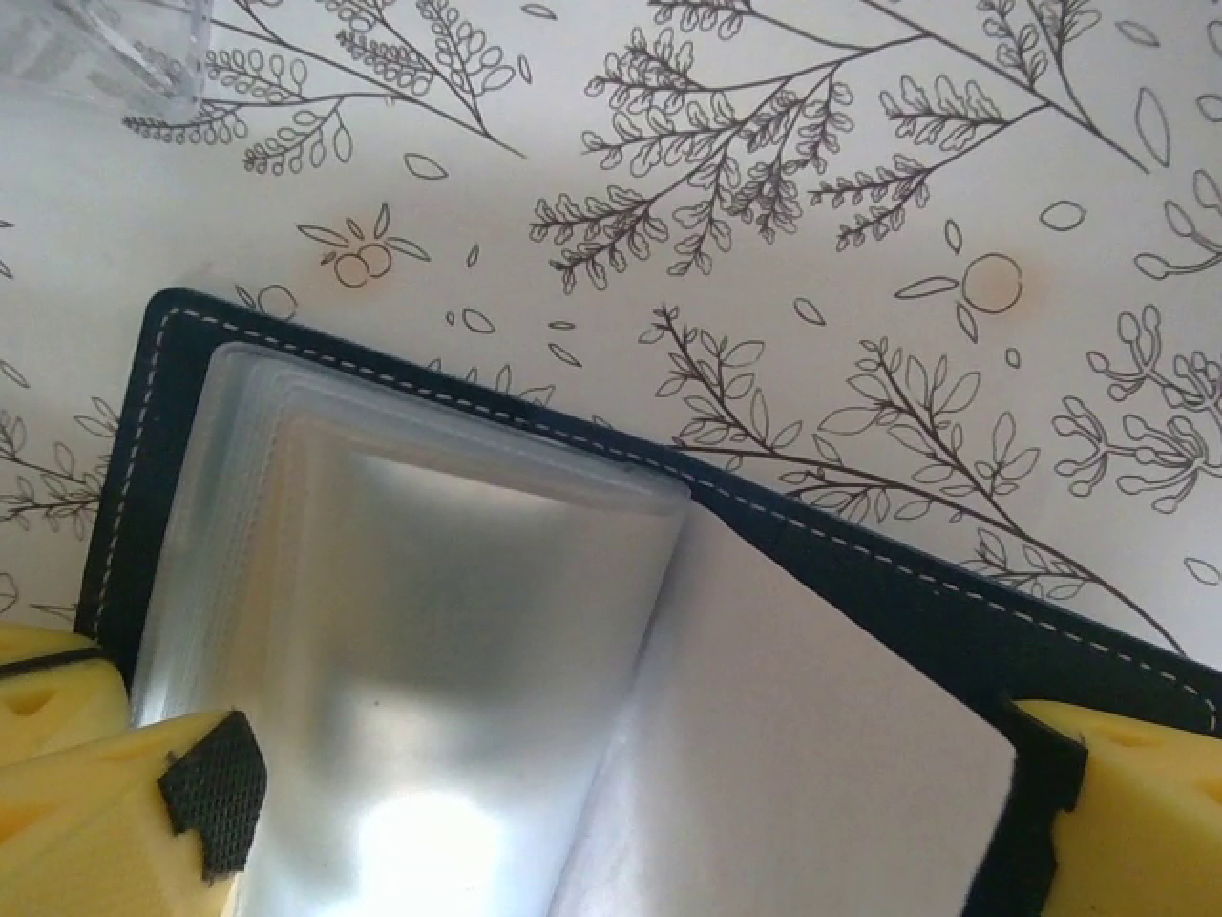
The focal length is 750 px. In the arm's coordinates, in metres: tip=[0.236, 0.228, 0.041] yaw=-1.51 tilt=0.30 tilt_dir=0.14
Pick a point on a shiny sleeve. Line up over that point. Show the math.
Shiny sleeve: pixel (440, 650)
Where the gripper would land: (627, 685)
Error right in the picture ≈ -0.025 m
Error up in the picture ≈ 0.010 m
Picture right, in the arm's axes = (cos(yaw), sin(yaw)) = (cos(-1.51), sin(-1.51)) = (0.061, -0.998)
Picture up, in the arm's axes = (-sin(yaw), cos(yaw)) = (0.998, 0.061)
Move = error right · picture right + error up · picture up = -0.025 · (0.061, -0.998) + 0.010 · (0.998, 0.061) = (0.008, 0.026) m
Target = tip + move = (0.236, 0.228) + (0.008, 0.026) = (0.244, 0.254) m
Distance to move = √(0.008² + 0.026²) = 0.027 m
Lined up to begin with (within 0.02 m)? 0.027 ≥ 0.02, so no
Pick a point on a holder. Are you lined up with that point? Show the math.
Holder: pixel (172, 383)
Where the gripper would land: (627, 685)
Error right in the picture ≈ -0.068 m
Error up in the picture ≈ 0.045 m
Picture right, in the arm's axes = (cos(yaw), sin(yaw)) = (cos(-1.51), sin(-1.51)) = (0.061, -0.998)
Picture up, in the arm's axes = (-sin(yaw), cos(yaw)) = (0.998, 0.061)
Move = error right · picture right + error up · picture up = -0.068 · (0.061, -0.998) + 0.045 · (0.998, 0.061) = (0.041, 0.071) m
Target = tip + move = (0.236, 0.228) + (0.041, 0.071) = (0.277, 0.299) m
Distance to move = √(0.041² + 0.071²) = 0.082 m
Lined up (within 0.02 m)? 0.082 ≥ 0.02, so no
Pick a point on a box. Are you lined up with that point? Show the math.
Box: pixel (94, 50)
Where the gripper would land: (627, 685)
Error right in the picture ≈ -0.076 m
Error up in the picture ≈ 0.094 m
Picture right, in the arm's axes = (cos(yaw), sin(yaw)) = (cos(-1.51), sin(-1.51)) = (0.061, -0.998)
Picture up, in the arm's axes = (-sin(yaw), cos(yaw)) = (0.998, 0.061)
Move = error right · picture right + error up · picture up = -0.076 · (0.061, -0.998) + 0.094 · (0.998, 0.061) = (0.089, 0.082) m
Target = tip + move = (0.236, 0.228) + (0.089, 0.082) = (0.325, 0.310) m
Distance to move = √(0.089² + 0.082²) = 0.121 m
Lined up (within 0.02 m)? 0.121 ≥ 0.02, so no
